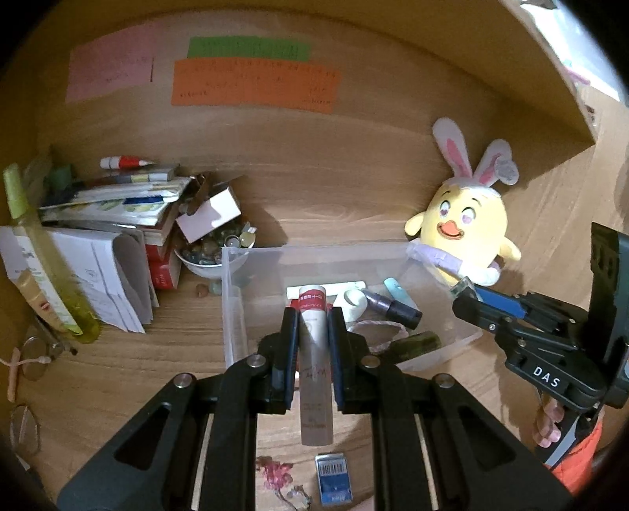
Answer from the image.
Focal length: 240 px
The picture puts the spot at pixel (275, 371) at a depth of 3 inches.
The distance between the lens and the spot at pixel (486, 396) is 9 inches.
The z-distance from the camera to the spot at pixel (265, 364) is 3 inches.
